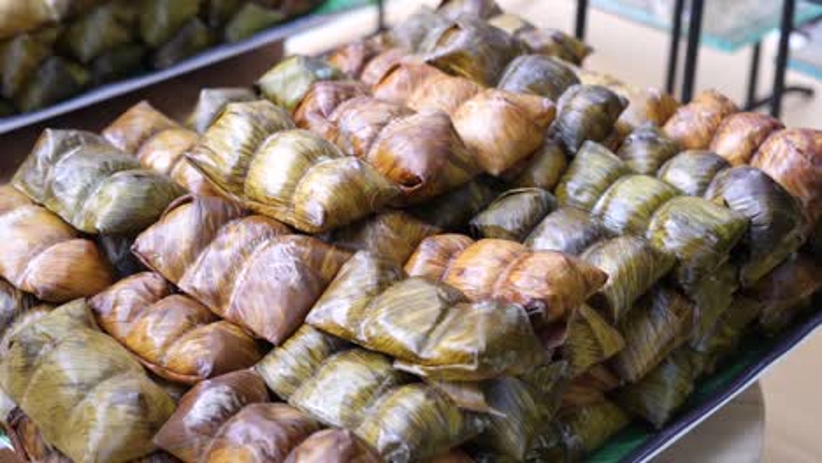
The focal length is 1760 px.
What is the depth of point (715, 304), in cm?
107.0
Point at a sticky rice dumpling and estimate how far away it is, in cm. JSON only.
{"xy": [171, 330], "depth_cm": 100.5}
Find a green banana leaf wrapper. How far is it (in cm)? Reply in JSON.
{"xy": [93, 183], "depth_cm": 107.9}
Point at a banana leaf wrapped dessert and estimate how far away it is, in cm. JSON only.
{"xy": [432, 311], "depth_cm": 94.6}
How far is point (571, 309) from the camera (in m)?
0.97
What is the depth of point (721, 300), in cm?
107.7
